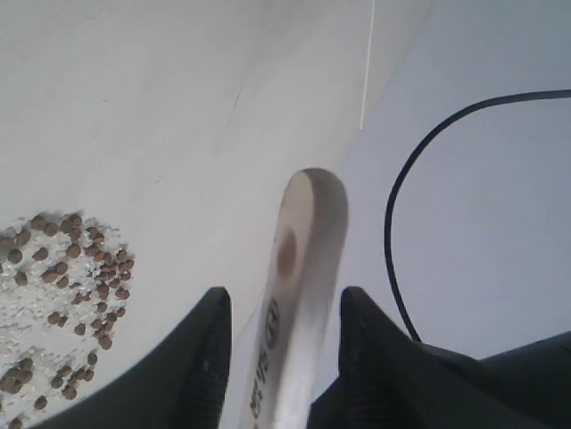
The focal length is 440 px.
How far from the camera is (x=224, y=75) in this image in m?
0.359

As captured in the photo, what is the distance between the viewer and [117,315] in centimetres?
33.9

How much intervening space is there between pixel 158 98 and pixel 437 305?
520 mm

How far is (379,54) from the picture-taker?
791 mm

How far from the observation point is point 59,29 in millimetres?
216

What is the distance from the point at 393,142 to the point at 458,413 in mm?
818

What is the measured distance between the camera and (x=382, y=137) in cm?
85.9

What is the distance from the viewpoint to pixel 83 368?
1.064ft

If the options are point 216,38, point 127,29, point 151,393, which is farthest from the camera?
point 216,38

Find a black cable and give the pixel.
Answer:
(388, 223)

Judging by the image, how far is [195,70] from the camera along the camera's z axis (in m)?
0.323

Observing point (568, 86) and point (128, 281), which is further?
point (568, 86)

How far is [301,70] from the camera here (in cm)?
49.5

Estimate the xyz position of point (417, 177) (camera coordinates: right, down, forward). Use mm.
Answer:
(240, -36, 794)

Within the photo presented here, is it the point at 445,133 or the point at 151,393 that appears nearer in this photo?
the point at 151,393

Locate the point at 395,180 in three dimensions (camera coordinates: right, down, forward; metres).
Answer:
(0.201, -0.032, 0.793)

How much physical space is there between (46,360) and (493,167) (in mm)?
757

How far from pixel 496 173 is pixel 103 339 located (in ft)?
2.318
